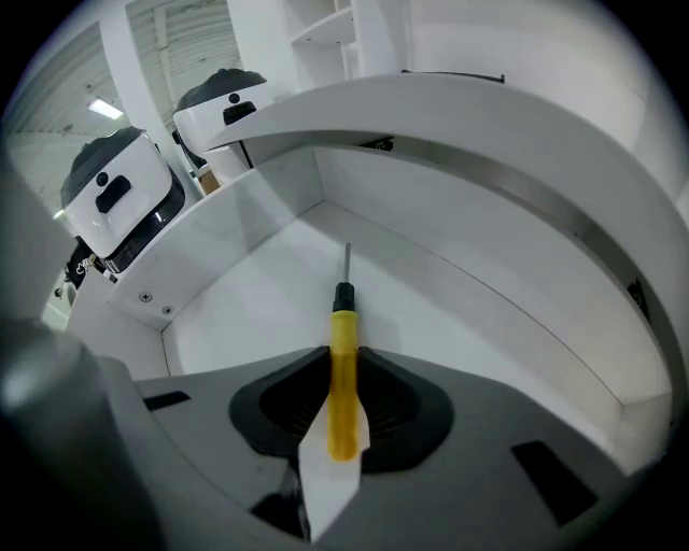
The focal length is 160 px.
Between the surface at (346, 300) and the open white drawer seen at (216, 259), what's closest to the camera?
the surface at (346, 300)
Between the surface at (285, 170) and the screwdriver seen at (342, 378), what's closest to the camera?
the screwdriver seen at (342, 378)
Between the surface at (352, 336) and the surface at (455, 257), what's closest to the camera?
the surface at (352, 336)
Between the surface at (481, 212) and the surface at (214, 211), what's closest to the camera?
the surface at (481, 212)
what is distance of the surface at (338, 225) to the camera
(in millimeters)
about 172 mm
